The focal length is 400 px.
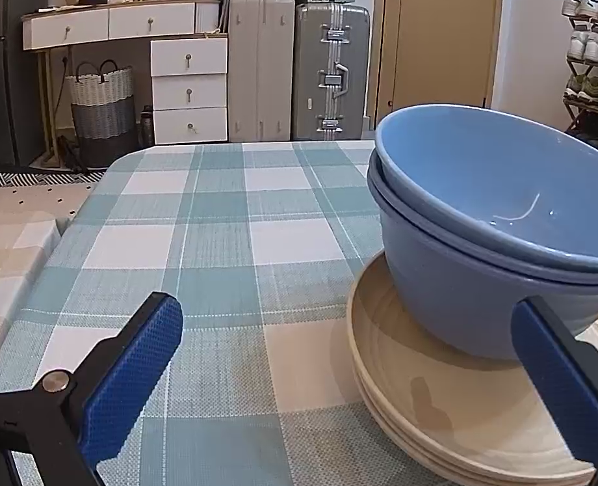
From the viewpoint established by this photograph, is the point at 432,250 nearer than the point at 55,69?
Yes

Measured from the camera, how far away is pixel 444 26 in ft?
8.817

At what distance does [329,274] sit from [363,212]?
0.157 metres

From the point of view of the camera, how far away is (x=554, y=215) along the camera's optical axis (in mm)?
265

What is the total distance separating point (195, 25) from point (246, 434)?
2194 millimetres

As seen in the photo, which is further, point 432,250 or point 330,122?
point 330,122

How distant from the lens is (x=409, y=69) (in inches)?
111.85

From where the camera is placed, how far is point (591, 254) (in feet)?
0.739

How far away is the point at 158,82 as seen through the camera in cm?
202.3

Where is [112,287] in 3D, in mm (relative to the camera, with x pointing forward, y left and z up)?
(371, 188, -50)

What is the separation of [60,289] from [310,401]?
0.902 ft

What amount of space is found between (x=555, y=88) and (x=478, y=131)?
2.981 m

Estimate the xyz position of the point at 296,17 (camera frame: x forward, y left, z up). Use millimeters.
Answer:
(1997, 43, 1266)

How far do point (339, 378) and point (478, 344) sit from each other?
118 mm

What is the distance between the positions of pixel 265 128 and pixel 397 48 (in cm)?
131.6

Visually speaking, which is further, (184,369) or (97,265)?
(97,265)

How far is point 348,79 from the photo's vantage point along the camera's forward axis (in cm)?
222.2

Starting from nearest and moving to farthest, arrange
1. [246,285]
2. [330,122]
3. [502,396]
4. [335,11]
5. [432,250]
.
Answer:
[432,250] < [502,396] < [246,285] < [335,11] < [330,122]

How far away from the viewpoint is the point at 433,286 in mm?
196

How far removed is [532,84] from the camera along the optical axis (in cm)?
267.3

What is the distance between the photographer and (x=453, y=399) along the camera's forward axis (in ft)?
0.749

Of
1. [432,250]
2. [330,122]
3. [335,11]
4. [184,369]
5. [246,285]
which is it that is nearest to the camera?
[432,250]

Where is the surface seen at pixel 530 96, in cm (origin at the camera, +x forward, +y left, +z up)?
(273.1, -190.9, 117.0)
